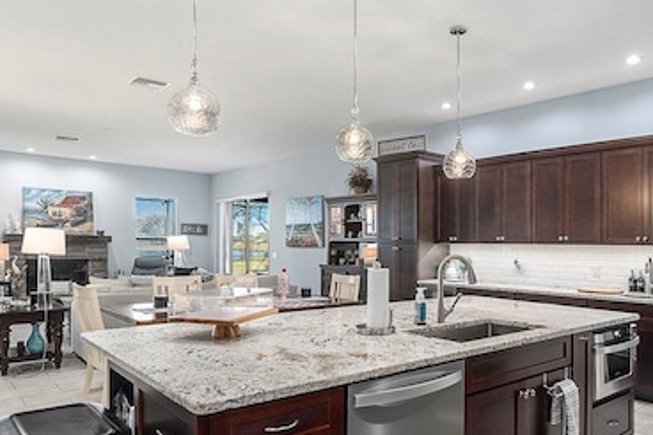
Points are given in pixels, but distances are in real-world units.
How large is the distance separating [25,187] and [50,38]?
7342 mm

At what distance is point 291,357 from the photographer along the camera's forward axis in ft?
6.84

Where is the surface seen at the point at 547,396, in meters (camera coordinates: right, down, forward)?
(1.18, 0.96, 2.56)

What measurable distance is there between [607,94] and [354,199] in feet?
13.3

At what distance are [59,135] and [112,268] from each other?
370 centimetres

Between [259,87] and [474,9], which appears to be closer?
[474,9]

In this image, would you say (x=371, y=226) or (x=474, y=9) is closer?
(x=474, y=9)

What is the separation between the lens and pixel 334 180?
9.11 m

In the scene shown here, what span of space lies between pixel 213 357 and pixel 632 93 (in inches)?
199

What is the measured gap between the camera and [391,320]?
2.83m

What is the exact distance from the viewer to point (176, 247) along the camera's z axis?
11236mm

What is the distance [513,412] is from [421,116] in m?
5.13

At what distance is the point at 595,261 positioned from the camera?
5236mm

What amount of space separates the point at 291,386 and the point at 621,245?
451 centimetres

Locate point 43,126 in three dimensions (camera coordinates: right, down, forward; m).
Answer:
(-4.17, -1.32, 8.36)

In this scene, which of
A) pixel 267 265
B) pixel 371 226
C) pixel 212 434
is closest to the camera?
pixel 212 434

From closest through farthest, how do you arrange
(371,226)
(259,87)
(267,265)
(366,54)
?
1. (366,54)
2. (259,87)
3. (371,226)
4. (267,265)

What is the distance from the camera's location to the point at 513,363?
94.5 inches

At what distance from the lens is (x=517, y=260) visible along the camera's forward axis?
602 cm

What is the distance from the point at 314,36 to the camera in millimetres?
4346

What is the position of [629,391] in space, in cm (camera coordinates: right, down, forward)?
(206, 118, 319)

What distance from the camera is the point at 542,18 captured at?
3779mm

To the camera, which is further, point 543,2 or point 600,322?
point 543,2
